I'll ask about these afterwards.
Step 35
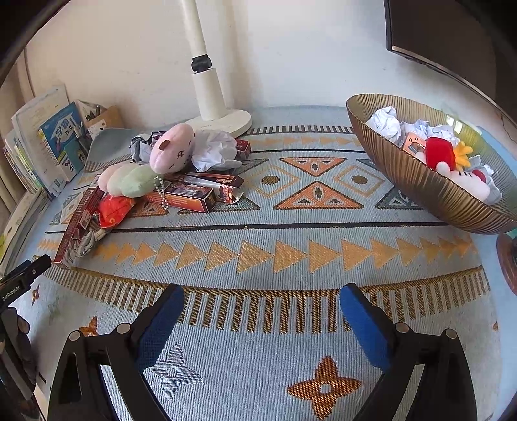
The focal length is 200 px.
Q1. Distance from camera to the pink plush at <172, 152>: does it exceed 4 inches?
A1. yes

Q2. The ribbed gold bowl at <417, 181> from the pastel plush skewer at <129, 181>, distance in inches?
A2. 10.3

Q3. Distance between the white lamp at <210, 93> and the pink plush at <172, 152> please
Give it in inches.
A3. 8.5

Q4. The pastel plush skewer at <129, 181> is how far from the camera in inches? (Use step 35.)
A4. 6.7

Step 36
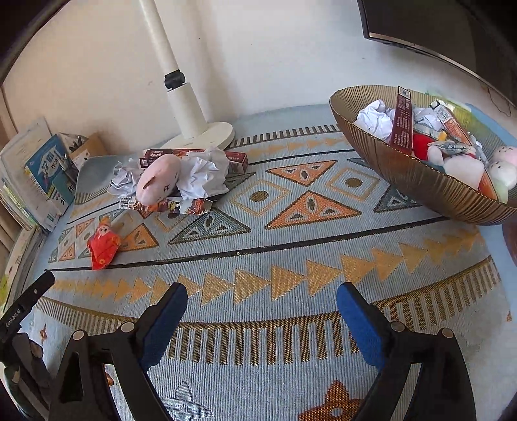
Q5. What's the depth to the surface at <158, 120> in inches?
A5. 13.9

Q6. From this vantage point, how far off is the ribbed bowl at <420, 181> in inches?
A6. 3.8

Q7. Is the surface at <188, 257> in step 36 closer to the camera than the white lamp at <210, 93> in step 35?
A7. yes

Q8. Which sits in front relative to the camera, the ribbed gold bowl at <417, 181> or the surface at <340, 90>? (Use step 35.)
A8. ribbed gold bowl at <417, 181>

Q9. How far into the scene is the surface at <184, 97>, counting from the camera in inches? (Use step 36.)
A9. 10.3

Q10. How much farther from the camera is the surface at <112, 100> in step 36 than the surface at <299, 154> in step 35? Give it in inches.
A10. 2.0

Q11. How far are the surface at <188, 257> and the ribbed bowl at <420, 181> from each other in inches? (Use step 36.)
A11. 7.7

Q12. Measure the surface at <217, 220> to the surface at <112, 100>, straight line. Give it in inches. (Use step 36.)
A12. 16.9

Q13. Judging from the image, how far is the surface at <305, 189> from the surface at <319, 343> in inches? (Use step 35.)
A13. 5.7

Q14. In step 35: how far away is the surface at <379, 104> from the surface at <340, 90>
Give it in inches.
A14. 5.5

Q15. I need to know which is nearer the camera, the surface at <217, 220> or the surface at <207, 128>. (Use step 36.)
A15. surface at <217, 220>

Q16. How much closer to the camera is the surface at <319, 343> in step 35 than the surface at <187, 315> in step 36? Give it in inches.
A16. 1.1

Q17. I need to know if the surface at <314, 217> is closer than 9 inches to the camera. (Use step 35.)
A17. yes

